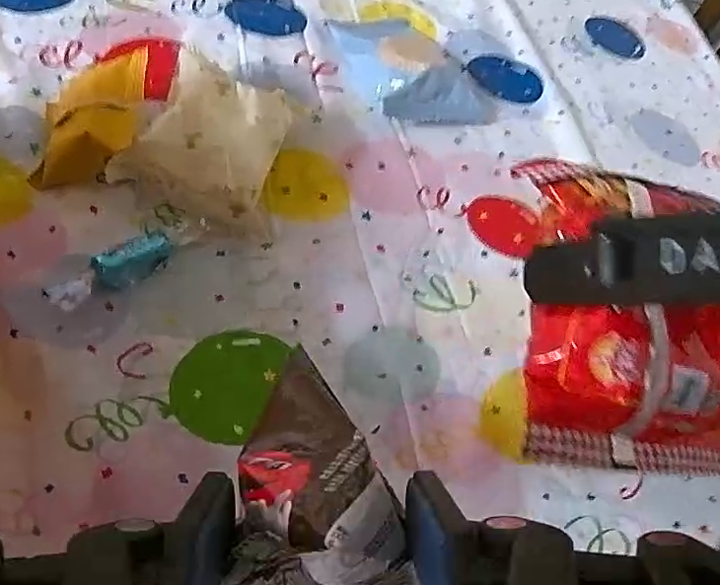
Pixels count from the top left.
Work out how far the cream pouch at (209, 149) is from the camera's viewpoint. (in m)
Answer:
That's 0.274 metres.
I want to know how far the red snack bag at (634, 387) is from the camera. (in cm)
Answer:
I'd estimate 19.6 centimetres.
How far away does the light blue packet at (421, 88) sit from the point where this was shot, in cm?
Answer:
35.2 centimetres.
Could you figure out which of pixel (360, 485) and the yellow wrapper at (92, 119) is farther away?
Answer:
The yellow wrapper at (92, 119) is further away.
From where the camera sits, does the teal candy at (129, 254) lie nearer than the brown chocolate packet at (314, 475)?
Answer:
nope
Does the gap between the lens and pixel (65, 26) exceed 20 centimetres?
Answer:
yep
